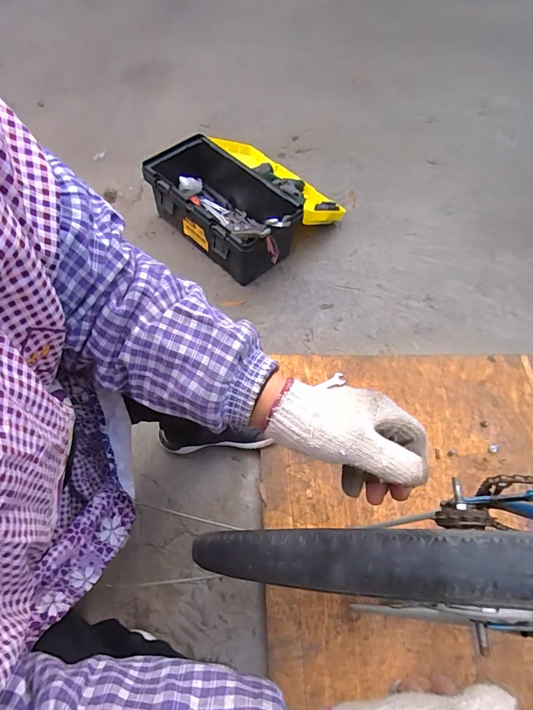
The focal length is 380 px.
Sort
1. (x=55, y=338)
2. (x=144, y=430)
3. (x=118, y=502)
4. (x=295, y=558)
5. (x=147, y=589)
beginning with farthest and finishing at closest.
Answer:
(x=144, y=430) > (x=147, y=589) > (x=118, y=502) > (x=55, y=338) > (x=295, y=558)

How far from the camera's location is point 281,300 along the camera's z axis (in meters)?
1.113

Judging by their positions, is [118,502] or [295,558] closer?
[295,558]

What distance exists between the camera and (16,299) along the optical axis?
23.3 cm

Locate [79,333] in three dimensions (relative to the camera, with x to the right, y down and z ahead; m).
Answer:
(-0.164, -0.017, 0.327)

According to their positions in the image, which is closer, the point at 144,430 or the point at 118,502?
the point at 118,502

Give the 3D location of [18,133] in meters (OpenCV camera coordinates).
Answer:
(-0.161, -0.140, 0.252)

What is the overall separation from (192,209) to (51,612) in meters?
0.950

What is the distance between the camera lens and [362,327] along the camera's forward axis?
106.6cm

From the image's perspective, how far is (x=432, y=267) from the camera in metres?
1.211

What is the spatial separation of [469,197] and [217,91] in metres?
1.074

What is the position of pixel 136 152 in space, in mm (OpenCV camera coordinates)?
(-532, -798, 1597)

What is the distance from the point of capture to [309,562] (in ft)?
0.704

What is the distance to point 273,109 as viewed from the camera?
5.310 ft

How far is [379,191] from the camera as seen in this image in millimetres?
1369

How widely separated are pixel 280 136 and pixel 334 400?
1404 mm

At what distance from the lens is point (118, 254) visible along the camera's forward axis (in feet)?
1.078

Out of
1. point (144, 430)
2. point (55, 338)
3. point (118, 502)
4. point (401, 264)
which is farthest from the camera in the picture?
point (401, 264)

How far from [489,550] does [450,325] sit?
39.85 inches

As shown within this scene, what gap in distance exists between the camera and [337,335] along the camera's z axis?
105.4cm

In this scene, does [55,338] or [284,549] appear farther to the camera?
[55,338]

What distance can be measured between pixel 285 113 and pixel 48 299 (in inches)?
62.45

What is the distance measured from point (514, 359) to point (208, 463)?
2.696 ft
